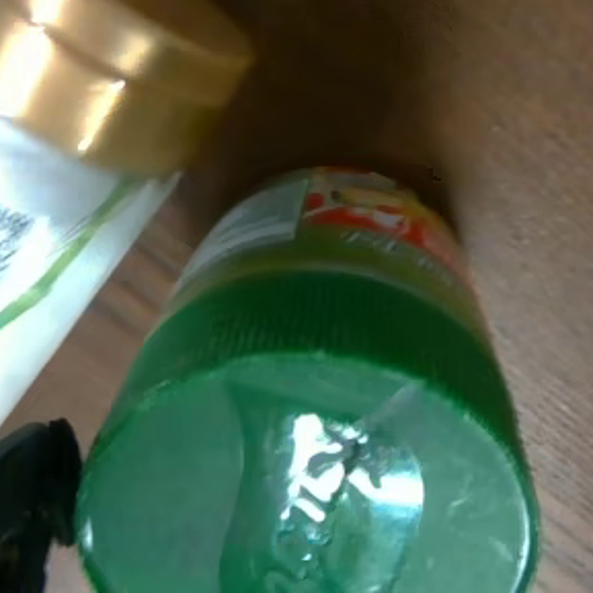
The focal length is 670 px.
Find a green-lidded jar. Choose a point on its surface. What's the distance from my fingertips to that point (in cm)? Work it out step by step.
Where the fingertips would meet: at (333, 465), depth ≈ 9.5 cm
Green-lidded jar: at (306, 466), depth ≈ 9.1 cm
Forward = object depth − fingertip depth = 9.1 − 9.5 = -0.4 cm
Right of the fingertips ≈ -0.4 cm
Down from the fingertips ≈ -0.1 cm
Total distance = √(forward² + right² + down²) = √((-0.4)² + (-0.4)² + (-0.1)²) = 0.6 cm
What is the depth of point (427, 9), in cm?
14.7
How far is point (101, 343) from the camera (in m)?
0.18
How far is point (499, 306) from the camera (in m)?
0.17
